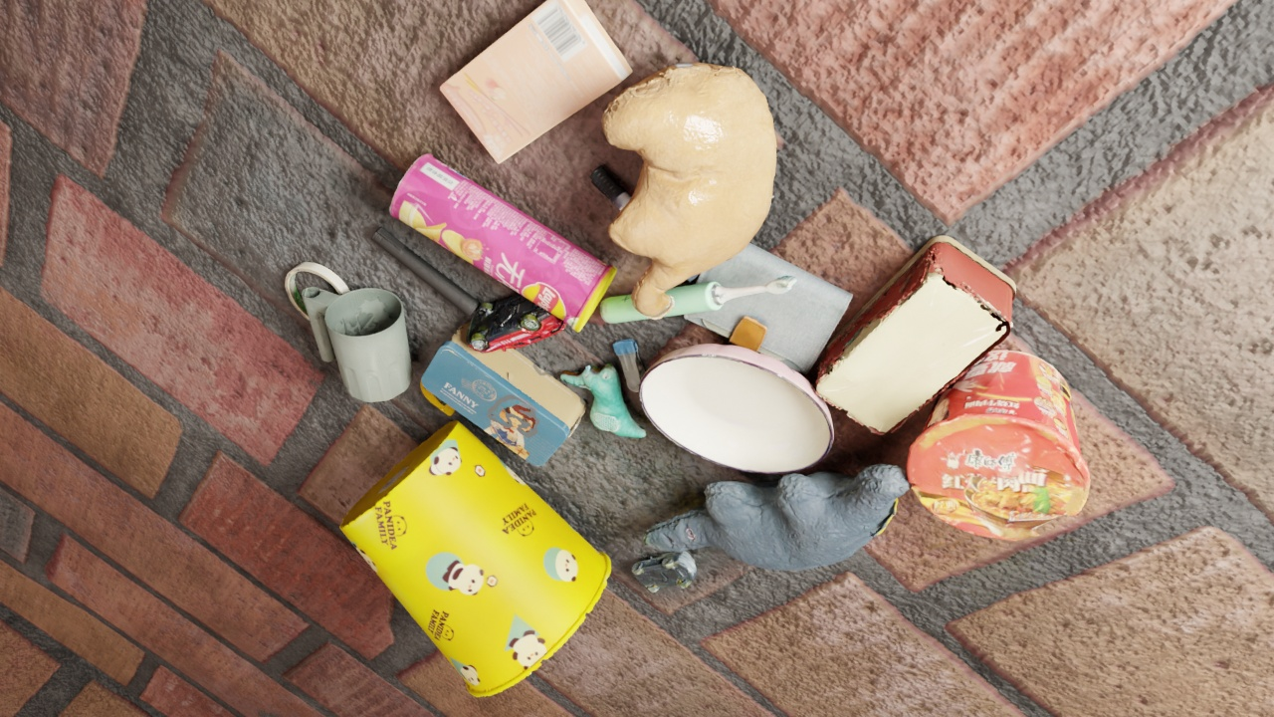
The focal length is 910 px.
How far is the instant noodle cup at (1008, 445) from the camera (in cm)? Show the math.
Opposite edges: (999, 349), (999, 539)
Actual span ≈ 16.0 cm
Span in the image = 539 − 349 = 190 px
Depth = focal length × actual span ÷ span in the image = 910 × 16.0 ÷ 190 = 76.6 cm
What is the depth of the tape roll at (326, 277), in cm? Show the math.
Opposite edges: (290, 303), (337, 274)
Actual span ≈ 6.4 cm
Span in the image = √((337 − 290)² + (303 − 274)²) = 55 px
Depth = focal length × actual span ÷ span in the image = 910 × 6.4 ÷ 55 = 105.9 cm
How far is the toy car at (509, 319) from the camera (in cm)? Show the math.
Opposite edges: (471, 346), (561, 319)
Actual span ≈ 9.6 cm
Span in the image = √((561 − 471)² + (346 − 319)²) = 94 px
Depth = focal length × actual span ÷ span in the image = 910 × 9.6 ÷ 94 = 92.9 cm
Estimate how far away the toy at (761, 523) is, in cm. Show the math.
Opposite edges: (644, 536), (895, 511)
Actual span ≈ 25.7 cm
Span in the image = √((895 − 644)² + (536 − 511)²) = 252 px
Depth = focal length × actual span ÷ span in the image = 910 × 25.7 ÷ 252 = 92.8 cm
